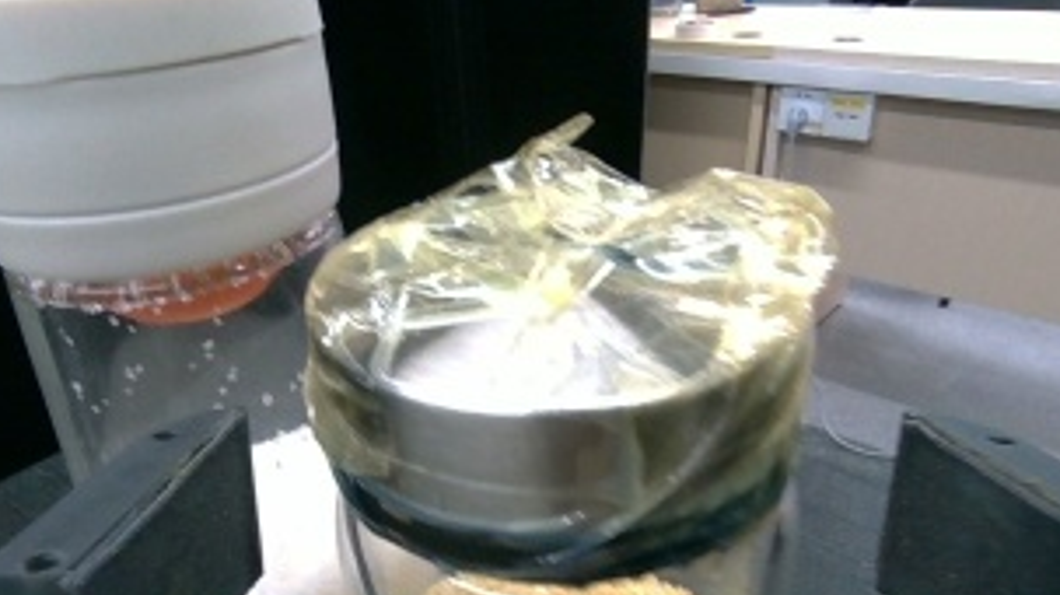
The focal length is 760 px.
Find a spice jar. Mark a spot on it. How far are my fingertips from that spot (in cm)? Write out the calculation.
Where the fingertips would meet: pixel (559, 436), depth ≈ 11.2 cm
Spice jar: pixel (564, 330), depth ≈ 7.0 cm
Ahead = object depth − fingertip depth = 7.0 − 11.2 = -4.2 cm
Right of the fingertips ≈ -0.3 cm
Down from the fingertips ≈ -1.2 cm
Straight-line distance = √(ahead² + right² + down²) = √((-4.2)² + (-0.3)² + (-1.2)²) = 4.4 cm
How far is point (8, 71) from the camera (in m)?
0.089
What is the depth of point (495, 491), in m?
0.069
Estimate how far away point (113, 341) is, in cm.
11.1
